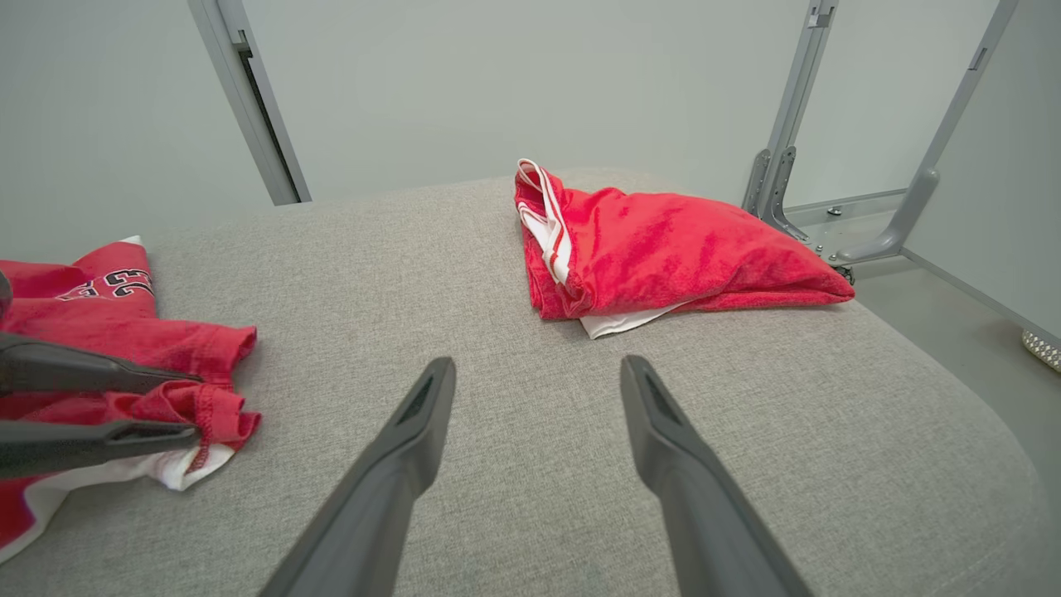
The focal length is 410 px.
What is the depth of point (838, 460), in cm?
17.9
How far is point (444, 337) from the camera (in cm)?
23.5
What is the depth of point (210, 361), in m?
0.19
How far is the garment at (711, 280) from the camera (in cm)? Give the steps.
Physical size ≈ 19.9 cm
Edge pixels: (523, 240), (817, 304)
Size in the image = √((817 − 523)² + (304 − 240)²) = 301 px
Depth = focal length × physical size / size in the image = 410 × 19.9 / 301 = 27.1 cm
